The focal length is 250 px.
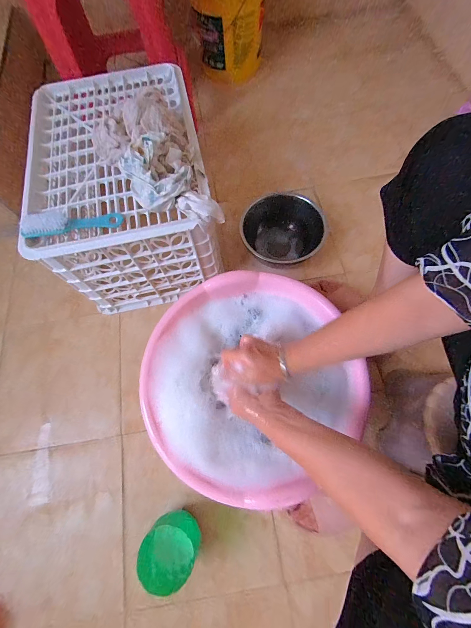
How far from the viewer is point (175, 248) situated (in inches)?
19.13

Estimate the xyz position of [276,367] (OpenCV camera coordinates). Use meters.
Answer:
(0.061, 0.080, 0.381)

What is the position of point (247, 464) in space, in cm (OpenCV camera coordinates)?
(1.9, 24.1, 40.7)

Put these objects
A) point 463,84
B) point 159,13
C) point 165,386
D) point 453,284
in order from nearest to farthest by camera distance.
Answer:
point 453,284 < point 165,386 < point 159,13 < point 463,84

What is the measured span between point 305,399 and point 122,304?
1.598ft

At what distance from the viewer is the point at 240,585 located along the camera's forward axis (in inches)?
18.59

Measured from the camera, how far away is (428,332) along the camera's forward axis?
11.81 inches

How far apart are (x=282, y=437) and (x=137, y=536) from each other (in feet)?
1.382

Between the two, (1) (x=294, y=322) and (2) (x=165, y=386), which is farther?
(1) (x=294, y=322)

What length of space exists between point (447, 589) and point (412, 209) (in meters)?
0.404

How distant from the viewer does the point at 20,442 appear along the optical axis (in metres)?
0.558

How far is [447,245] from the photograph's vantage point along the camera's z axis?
0.791ft

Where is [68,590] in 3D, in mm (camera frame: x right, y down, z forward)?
(-319, 528, 480)

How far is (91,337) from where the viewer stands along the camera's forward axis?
2.070ft

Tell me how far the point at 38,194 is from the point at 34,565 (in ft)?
2.313

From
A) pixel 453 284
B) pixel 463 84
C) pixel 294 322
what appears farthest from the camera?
pixel 463 84

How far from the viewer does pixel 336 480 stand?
286 millimetres

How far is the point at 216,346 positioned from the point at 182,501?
0.332m

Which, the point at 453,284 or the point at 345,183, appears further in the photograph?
the point at 345,183

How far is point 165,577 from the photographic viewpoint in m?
0.398

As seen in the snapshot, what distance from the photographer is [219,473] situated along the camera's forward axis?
39.4cm

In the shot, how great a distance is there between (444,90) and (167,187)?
4.124 ft

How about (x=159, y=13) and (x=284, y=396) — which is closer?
(x=284, y=396)
